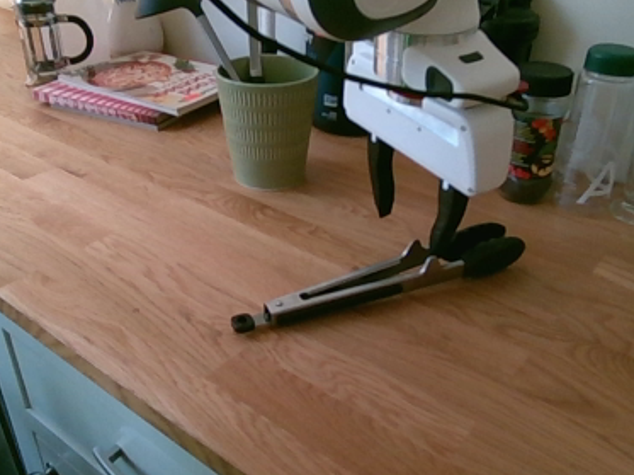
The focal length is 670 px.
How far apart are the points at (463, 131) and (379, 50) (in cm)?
10.0
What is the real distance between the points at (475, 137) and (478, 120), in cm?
1.3
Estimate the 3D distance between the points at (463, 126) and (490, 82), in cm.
3.9
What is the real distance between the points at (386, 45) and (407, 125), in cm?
8.2
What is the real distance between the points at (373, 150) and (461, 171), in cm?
14.1
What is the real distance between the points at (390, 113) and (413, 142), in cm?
4.0
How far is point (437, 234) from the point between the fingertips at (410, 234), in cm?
6.1
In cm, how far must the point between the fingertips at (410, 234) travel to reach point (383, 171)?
7.1
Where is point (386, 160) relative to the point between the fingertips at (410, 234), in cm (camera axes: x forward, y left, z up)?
-1.1, 2.6, 7.4
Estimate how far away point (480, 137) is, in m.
0.53
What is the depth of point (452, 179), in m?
0.58
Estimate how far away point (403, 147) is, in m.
0.63
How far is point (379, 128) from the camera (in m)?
0.65
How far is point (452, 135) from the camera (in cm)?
56.4
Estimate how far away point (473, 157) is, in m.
0.54
